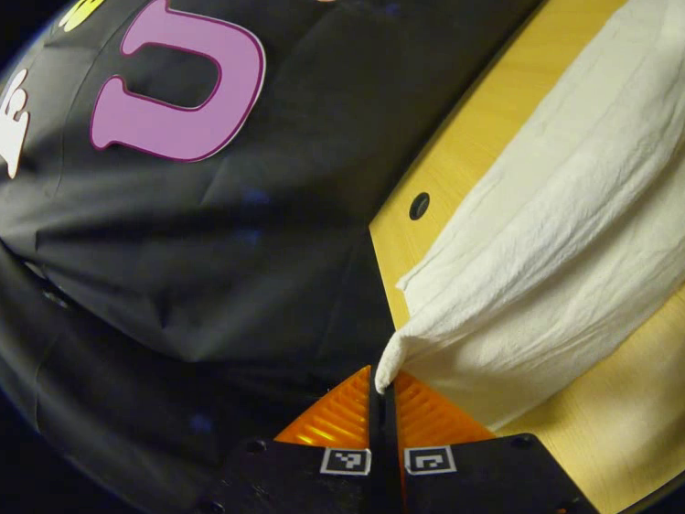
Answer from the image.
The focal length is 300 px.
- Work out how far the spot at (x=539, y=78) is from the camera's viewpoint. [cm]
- 28.6 cm
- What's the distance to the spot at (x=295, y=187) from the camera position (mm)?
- 513 mm
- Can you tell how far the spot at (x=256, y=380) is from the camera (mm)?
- 601 mm
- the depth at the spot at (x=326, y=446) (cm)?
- 7.2 cm
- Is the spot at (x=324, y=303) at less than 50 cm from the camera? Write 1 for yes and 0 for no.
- 0
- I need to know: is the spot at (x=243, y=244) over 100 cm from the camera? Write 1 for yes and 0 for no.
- 0
